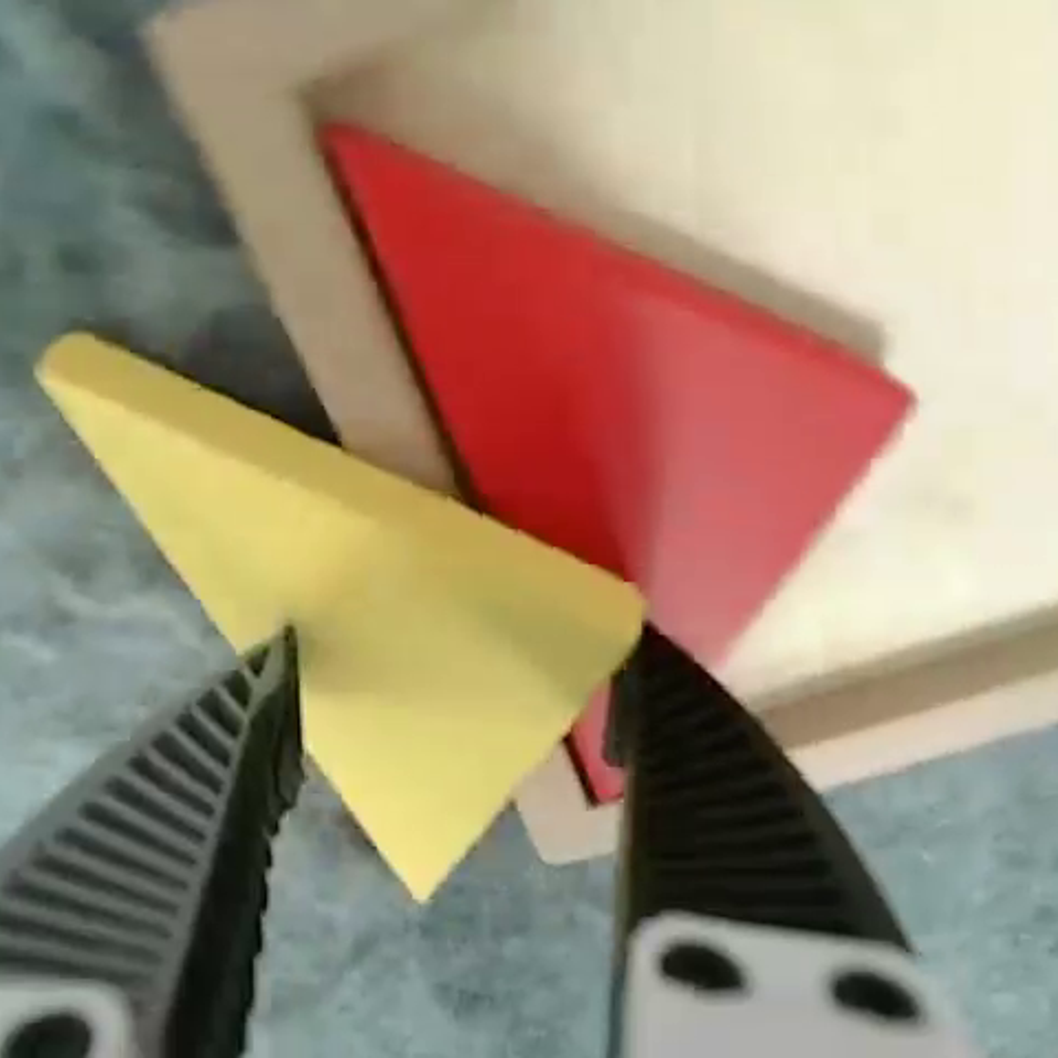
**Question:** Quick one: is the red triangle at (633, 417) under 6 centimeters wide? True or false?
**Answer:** true

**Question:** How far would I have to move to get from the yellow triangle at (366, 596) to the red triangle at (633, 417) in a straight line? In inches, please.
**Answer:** approx. 1.4 inches

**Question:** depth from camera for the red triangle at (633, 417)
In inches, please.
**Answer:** approx. 4.2 inches

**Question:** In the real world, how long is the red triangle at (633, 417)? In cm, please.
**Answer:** approx. 6.3 centimeters

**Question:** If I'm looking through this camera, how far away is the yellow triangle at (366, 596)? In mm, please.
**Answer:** approx. 111 millimeters

